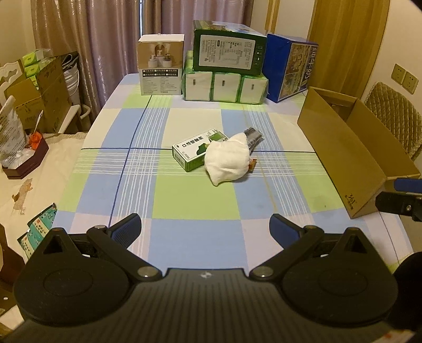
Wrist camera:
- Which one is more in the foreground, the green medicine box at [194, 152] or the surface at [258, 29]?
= green medicine box at [194, 152]
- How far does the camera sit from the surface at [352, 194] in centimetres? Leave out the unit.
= 32.2
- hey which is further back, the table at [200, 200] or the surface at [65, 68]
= surface at [65, 68]
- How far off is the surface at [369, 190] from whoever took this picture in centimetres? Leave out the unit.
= 27.4
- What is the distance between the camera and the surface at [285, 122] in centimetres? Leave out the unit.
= 54.3
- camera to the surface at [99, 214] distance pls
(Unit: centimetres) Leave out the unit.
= 30.2
